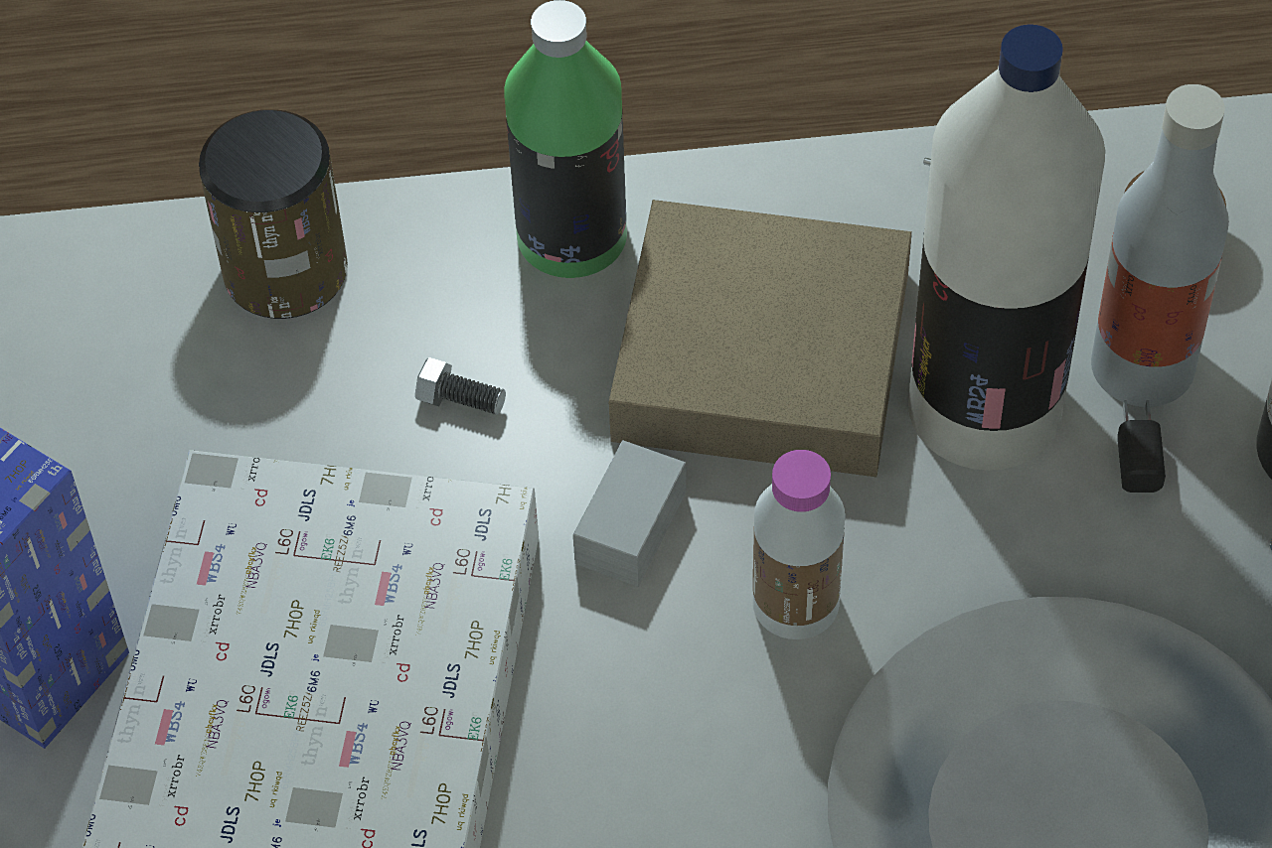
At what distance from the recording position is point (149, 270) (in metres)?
1.821

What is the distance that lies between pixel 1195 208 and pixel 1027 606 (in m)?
0.232

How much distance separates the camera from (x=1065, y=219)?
1548 mm

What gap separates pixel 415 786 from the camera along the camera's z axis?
156.8 cm

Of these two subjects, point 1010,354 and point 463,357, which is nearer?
point 1010,354

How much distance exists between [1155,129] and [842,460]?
0.318m

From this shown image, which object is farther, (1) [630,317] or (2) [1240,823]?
(1) [630,317]

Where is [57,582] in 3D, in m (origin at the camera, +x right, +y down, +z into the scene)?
(-0.296, 0.081, 1.565)

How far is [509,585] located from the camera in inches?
64.31

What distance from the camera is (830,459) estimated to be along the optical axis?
1.721 metres

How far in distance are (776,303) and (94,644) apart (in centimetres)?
42.8

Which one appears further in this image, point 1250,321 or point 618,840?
point 1250,321

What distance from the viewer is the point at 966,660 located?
1.644m

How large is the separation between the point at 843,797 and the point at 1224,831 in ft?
0.654

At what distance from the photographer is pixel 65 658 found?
1.613 meters

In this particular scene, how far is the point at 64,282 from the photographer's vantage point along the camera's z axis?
71.55 inches

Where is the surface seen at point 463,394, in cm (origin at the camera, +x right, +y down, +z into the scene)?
(-9.8, -1.7, 174.5)

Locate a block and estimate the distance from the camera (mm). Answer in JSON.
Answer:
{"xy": [629, 513], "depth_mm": 1681}
